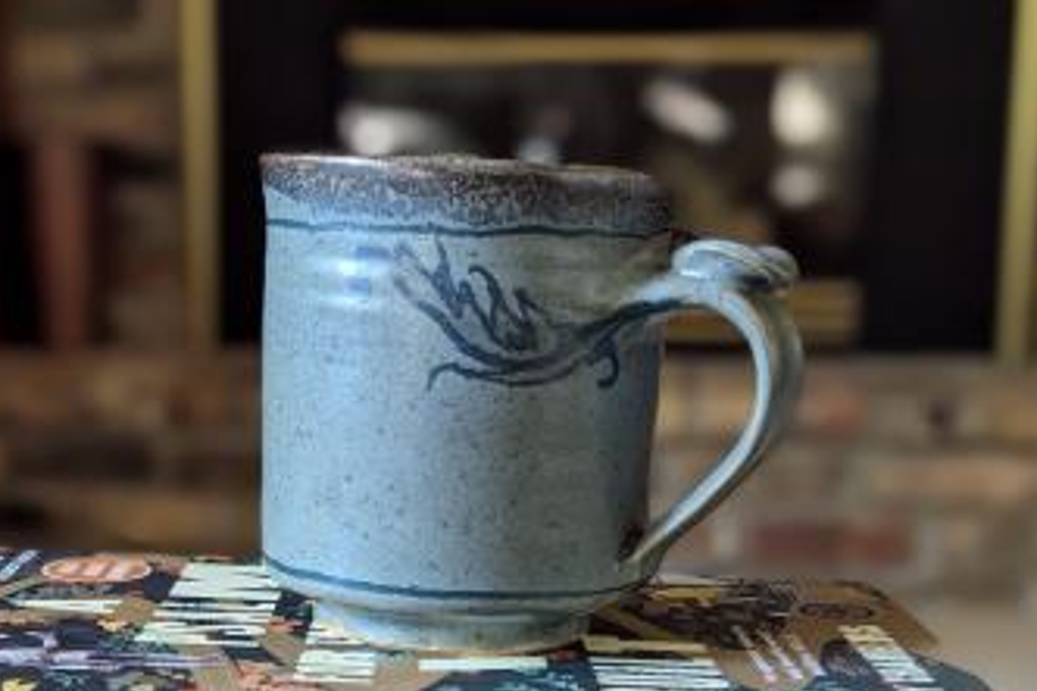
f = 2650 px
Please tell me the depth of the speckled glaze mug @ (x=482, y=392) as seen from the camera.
It's roughly 46.4 cm from the lens.
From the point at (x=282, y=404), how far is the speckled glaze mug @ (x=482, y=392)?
roughly 4.2 cm
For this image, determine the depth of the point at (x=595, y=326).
Looks like 46.3 cm.
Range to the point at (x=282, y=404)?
The point at (x=282, y=404) sits about 48.5 cm away.
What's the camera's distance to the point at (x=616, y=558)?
The point at (x=616, y=558) sits about 48.3 cm away.
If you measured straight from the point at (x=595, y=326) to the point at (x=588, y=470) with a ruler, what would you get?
I get 2.7 cm.
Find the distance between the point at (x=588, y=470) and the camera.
I'd estimate 47.5 cm.
